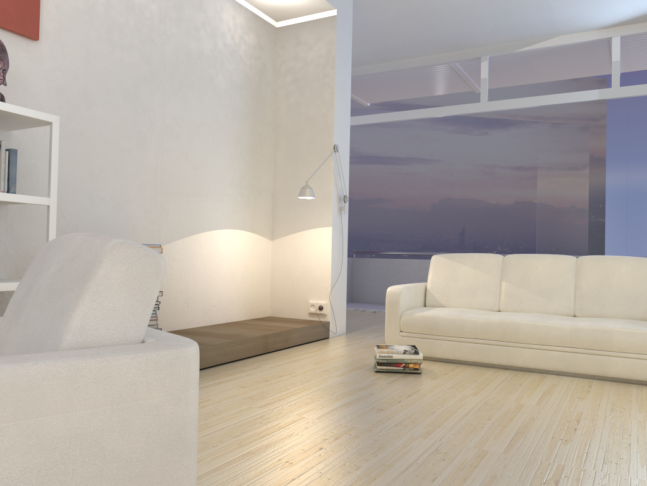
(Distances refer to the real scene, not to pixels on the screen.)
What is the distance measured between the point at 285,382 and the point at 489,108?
17.1ft

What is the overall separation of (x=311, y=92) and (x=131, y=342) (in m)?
4.59

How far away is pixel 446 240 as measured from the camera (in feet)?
41.0

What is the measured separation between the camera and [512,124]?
12841 mm

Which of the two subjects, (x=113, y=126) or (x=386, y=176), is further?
(x=386, y=176)

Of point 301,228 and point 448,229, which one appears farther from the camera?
point 448,229

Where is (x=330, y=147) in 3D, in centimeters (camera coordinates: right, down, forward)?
(7, -94, 552)

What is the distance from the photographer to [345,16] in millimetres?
5706

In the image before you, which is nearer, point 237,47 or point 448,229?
point 237,47

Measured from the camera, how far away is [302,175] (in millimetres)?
5670

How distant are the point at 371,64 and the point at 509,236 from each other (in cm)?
635

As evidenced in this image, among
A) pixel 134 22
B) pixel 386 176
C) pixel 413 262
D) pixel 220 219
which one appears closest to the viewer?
pixel 134 22

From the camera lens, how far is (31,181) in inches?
138

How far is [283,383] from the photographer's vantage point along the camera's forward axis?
3.53m

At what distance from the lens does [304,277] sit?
5623 mm

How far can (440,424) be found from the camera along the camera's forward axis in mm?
2731

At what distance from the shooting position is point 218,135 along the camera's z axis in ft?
16.7

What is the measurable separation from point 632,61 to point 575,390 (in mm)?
5824

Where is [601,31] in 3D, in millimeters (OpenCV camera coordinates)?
(3324, -2530, 6707)

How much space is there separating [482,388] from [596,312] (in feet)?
4.68

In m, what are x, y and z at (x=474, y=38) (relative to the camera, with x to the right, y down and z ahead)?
(1.90, -2.58, 7.07)

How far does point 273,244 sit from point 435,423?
337 centimetres

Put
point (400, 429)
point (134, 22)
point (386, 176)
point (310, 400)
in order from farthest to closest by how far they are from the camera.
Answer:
point (386, 176), point (134, 22), point (310, 400), point (400, 429)
